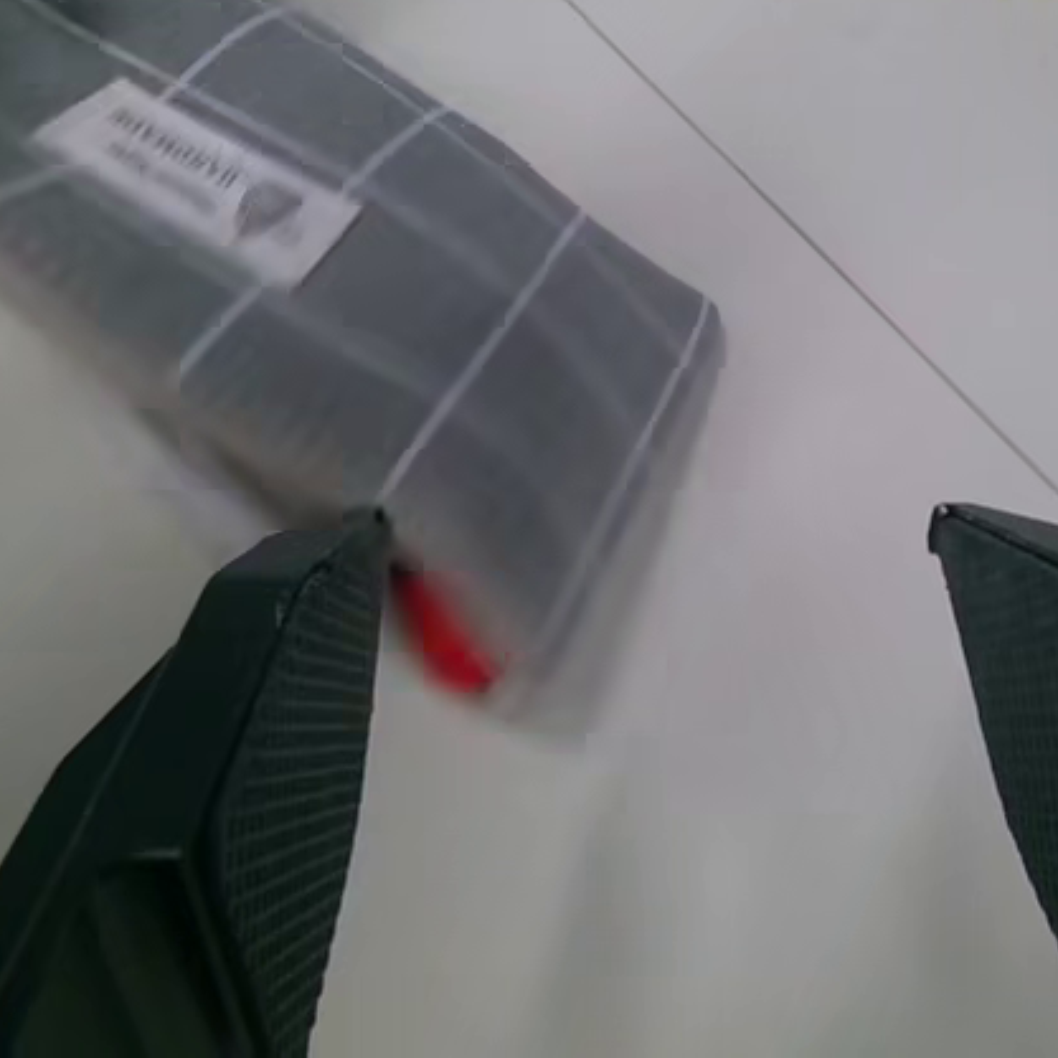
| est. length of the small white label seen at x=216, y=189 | 5.1 cm |
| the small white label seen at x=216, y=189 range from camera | 18.0 cm |
